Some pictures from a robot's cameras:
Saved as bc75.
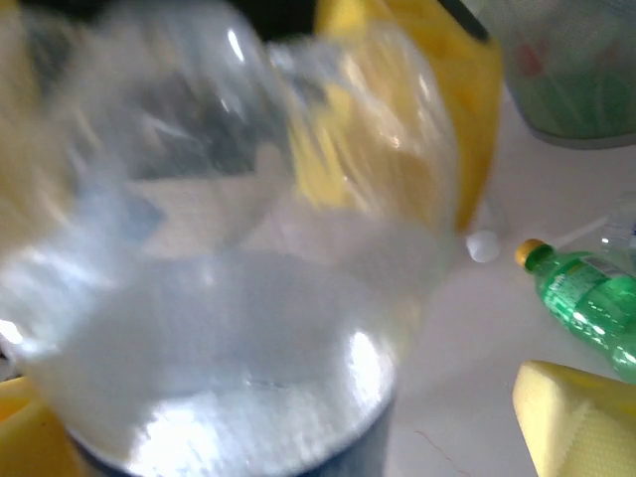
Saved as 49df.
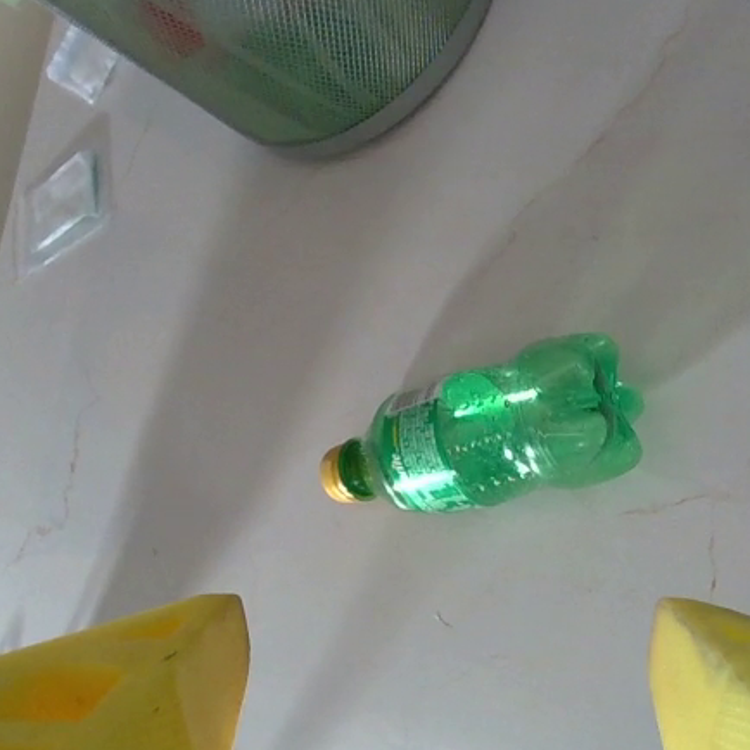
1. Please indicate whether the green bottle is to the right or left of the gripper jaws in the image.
Right
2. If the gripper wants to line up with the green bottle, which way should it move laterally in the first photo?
Right
